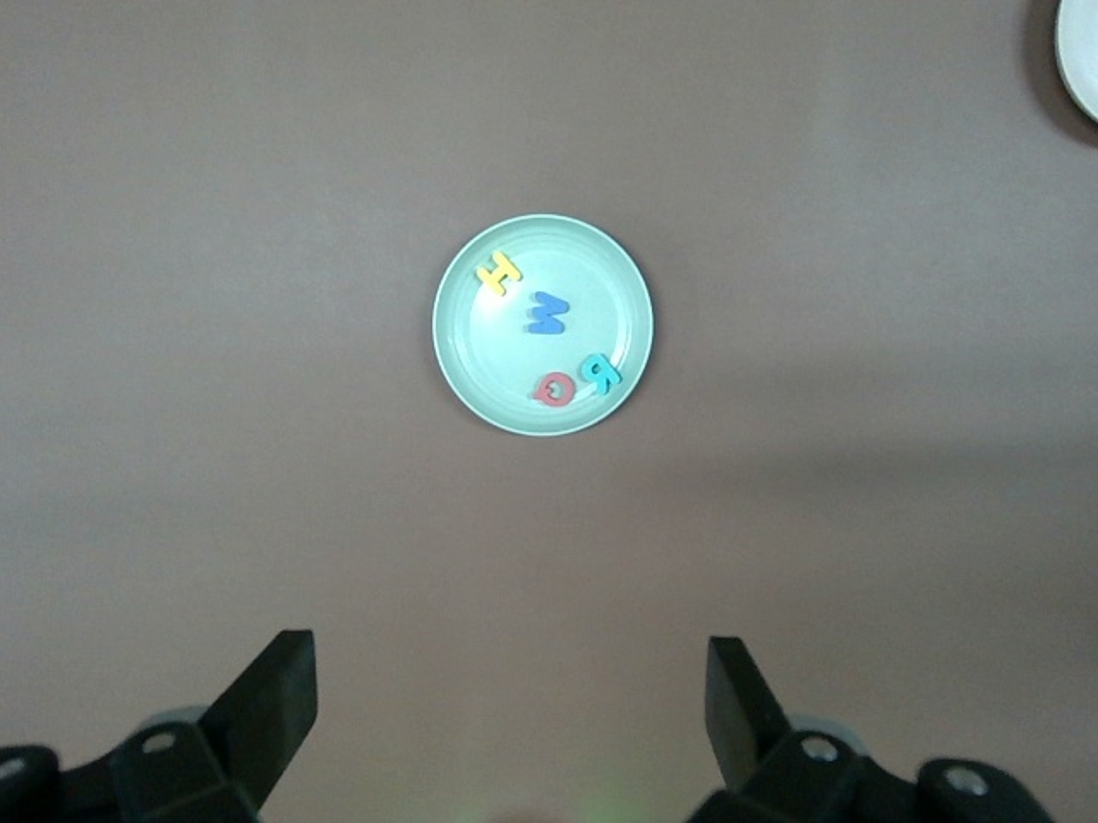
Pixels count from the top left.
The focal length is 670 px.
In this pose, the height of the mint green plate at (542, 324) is 0.021 metres.
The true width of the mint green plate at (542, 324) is 0.199 metres.
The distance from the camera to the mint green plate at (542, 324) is 0.619 metres.
